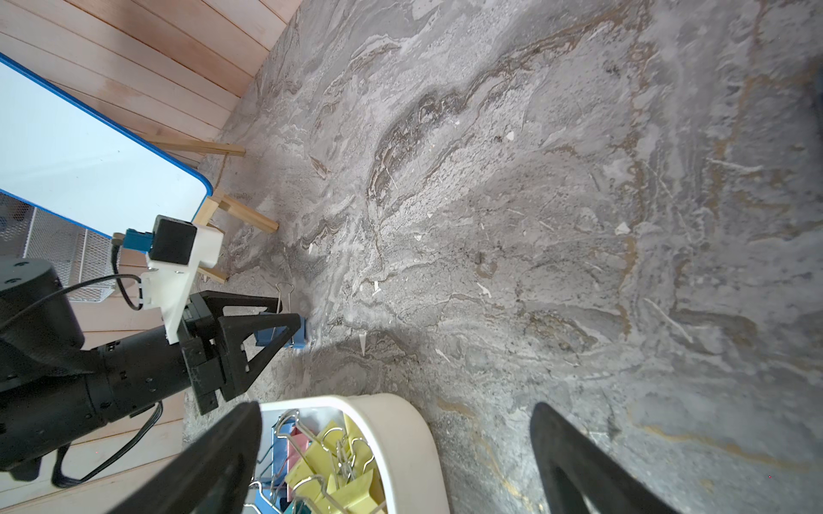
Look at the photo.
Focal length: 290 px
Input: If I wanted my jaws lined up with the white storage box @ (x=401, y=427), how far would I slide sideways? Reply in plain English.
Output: 0.003 m right or so.
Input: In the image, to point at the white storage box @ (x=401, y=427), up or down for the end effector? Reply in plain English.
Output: Shift down.
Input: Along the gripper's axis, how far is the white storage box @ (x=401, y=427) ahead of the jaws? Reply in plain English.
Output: The white storage box @ (x=401, y=427) is 0.054 m ahead.
